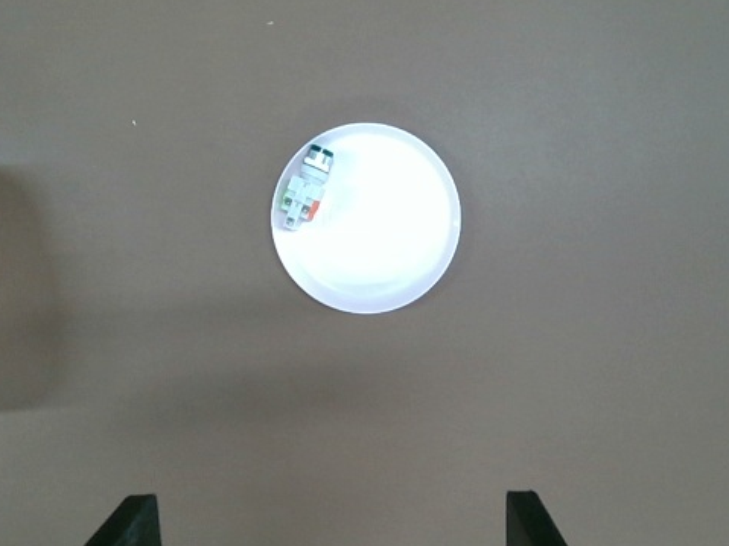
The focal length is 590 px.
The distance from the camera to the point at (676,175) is 56.8cm.
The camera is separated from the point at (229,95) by 58.3cm.
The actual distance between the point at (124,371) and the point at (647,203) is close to 55.9cm.
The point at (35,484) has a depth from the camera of 63.5cm.
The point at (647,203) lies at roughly 57.2cm from the camera.
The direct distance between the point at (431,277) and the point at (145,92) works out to 33.7cm.
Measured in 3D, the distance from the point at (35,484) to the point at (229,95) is 46.7cm.
